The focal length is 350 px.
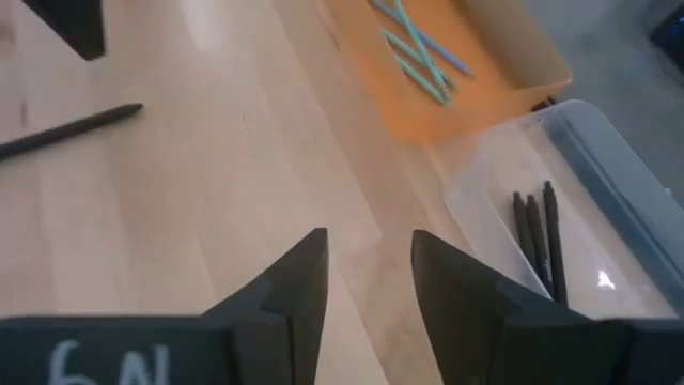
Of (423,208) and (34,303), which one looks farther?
(423,208)

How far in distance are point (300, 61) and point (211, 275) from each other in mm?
238

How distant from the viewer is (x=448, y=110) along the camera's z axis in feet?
1.010

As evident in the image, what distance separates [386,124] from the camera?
356 mm

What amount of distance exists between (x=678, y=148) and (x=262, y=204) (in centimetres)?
232.6

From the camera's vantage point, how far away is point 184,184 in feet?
0.942

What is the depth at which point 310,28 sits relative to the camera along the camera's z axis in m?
0.397

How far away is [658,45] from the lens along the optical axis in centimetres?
213.8

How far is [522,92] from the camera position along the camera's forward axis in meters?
0.327

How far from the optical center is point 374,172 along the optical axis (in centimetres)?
33.2

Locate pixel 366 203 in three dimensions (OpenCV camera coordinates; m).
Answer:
(0.024, 0.010, 0.316)

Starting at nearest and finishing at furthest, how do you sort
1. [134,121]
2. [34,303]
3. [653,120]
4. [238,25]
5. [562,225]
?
1. [34,303]
2. [134,121]
3. [562,225]
4. [238,25]
5. [653,120]

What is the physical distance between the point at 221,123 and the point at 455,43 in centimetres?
30.7

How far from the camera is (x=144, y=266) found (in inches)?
9.99

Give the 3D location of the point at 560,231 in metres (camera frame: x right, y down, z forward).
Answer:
(0.223, 0.039, 0.346)

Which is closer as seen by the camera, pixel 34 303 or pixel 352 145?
pixel 34 303

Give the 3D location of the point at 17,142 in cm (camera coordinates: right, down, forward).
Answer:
(-25.0, -3.9, 26.7)

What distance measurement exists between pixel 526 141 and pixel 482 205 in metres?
0.156

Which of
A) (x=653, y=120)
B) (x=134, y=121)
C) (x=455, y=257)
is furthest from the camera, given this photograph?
(x=653, y=120)

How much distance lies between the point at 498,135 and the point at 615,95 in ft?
6.558

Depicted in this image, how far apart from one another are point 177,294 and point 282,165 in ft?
0.442

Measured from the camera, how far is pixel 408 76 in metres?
0.393
